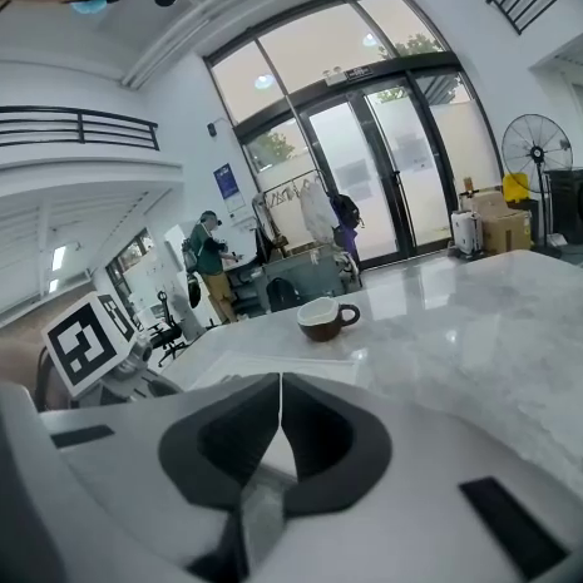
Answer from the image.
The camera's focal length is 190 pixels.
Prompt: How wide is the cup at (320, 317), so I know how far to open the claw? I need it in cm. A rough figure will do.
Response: 12cm

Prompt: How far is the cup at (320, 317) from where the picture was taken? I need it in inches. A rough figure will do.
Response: 15in

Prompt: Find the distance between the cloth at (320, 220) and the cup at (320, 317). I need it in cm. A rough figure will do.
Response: 204cm

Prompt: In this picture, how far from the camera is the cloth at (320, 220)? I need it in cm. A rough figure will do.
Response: 222cm

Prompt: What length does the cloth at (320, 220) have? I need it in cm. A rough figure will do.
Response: 77cm

